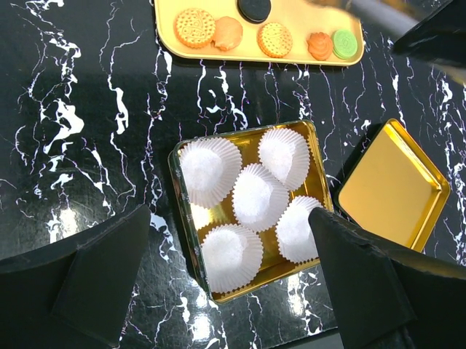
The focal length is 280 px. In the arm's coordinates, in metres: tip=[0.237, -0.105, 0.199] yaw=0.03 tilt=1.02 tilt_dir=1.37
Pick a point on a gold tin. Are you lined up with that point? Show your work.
Gold tin: at (304, 18)
Going straight down, the gripper lands at: (177, 211)
Error right in the picture ≈ 0.174 m
Error up in the picture ≈ 0.278 m
Picture right, in the arm's axes = (cos(yaw), sin(yaw)) = (cos(0.03), sin(0.03)) = (1.000, 0.030)
Picture up, in the arm's axes = (-sin(yaw), cos(yaw)) = (-0.030, 1.000)
Move = error right · picture right + error up · picture up = 0.174 · (1.000, 0.030) + 0.278 · (-0.030, 1.000) = (0.166, 0.283) m
New position = tip + move = (0.237, -0.105) + (0.166, 0.283) = (0.403, 0.178) m
Distance to move = √(0.166² + 0.283²) = 0.328 m
Lined up (within 0.02 m)? 0.328 ≥ 0.02, so no
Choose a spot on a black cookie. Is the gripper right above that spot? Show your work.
Black cookie: at (255, 11)
Going straight down, the gripper lands at: (177, 211)
Error right in the picture ≈ 0.092 m
Error up in the picture ≈ 0.261 m
Picture right, in the arm's axes = (cos(yaw), sin(yaw)) = (cos(0.03), sin(0.03)) = (1.000, 0.030)
Picture up, in the arm's axes = (-sin(yaw), cos(yaw)) = (-0.030, 1.000)
Move = error right · picture right + error up · picture up = 0.092 · (1.000, 0.030) + 0.261 · (-0.030, 1.000) = (0.084, 0.264) m
New position = tip + move = (0.237, -0.105) + (0.084, 0.264) = (0.321, 0.159) m
Distance to move = √(0.084² + 0.264²) = 0.277 m
Lined up (within 0.02 m)? 0.277 ≥ 0.02, so no
